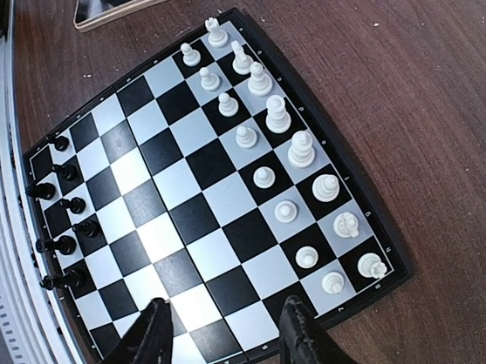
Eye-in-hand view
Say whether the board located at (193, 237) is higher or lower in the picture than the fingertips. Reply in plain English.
The board located at (193, 237) is higher in the picture.
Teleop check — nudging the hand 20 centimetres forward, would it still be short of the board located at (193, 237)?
no
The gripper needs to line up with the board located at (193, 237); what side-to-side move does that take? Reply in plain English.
Centering the tool tip on the board located at (193, 237) calls for a sideways translation of 2.3 centimetres left.
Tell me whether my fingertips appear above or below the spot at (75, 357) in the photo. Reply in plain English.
In the photo, the fingertips are above the spot at (75, 357).
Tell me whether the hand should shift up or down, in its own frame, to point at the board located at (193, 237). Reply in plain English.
For pointing at the board located at (193, 237), the required vertical shift in the tool frame is down.
